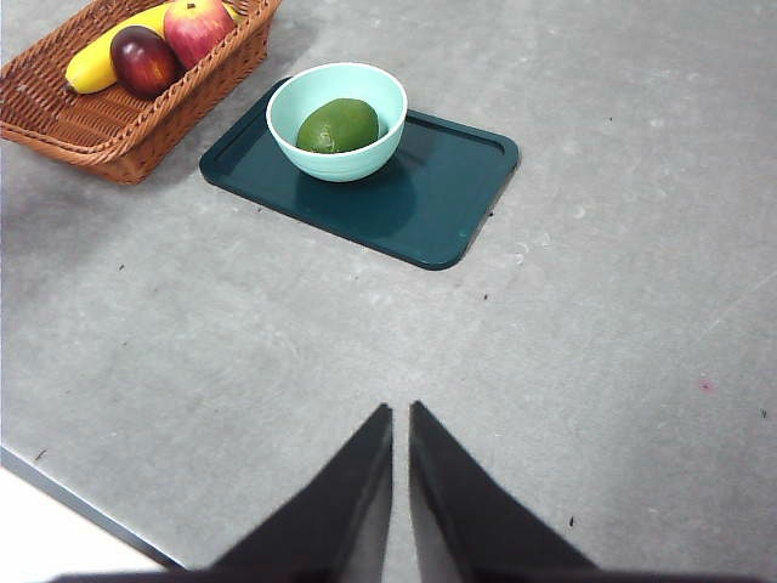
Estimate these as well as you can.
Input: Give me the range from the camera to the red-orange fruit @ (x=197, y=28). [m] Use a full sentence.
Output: Relative to the camera, the red-orange fruit @ (x=197, y=28) sits at a depth of 0.530 m.
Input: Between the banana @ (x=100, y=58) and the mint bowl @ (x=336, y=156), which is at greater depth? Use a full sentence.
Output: Between the banana @ (x=100, y=58) and the mint bowl @ (x=336, y=156), the more distant from the lens is the banana.
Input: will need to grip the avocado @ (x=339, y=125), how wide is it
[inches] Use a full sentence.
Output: The avocado @ (x=339, y=125) has a width of 2.6 in.
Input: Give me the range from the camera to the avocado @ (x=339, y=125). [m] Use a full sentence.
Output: From where the picture was taken, the avocado @ (x=339, y=125) is about 0.455 m away.
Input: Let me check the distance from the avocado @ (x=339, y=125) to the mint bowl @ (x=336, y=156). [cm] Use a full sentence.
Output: Between the avocado @ (x=339, y=125) and the mint bowl @ (x=336, y=156), the distance is 3.8 cm.
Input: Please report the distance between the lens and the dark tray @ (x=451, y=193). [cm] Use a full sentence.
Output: The dark tray @ (x=451, y=193) has a depth from the camera of 48.0 cm.
